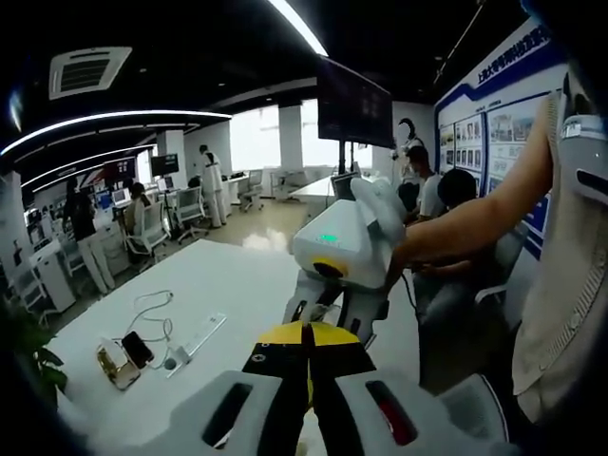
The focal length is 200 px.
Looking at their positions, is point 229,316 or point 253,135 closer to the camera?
point 229,316

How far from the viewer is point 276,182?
17.029 feet

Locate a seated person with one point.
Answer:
(461, 190)

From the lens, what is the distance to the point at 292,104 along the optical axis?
14.696 feet

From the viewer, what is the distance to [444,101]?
8.831 feet

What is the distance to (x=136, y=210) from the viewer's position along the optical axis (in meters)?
1.745

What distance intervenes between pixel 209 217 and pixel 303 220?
1853mm

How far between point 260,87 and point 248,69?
89.6 cm

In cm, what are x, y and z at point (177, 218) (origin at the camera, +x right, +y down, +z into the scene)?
(-216.4, -16.9, 281.9)

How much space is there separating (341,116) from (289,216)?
3.452m

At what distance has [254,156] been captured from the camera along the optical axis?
523.5 centimetres

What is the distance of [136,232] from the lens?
1798 mm

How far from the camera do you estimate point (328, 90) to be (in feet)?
2.130

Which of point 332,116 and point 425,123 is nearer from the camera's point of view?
point 332,116

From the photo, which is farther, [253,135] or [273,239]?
[253,135]

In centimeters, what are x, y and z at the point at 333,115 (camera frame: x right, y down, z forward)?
(10.2, -44.7, 70.3)

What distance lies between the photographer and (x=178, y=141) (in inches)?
207.03

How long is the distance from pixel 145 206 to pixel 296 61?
10.914ft
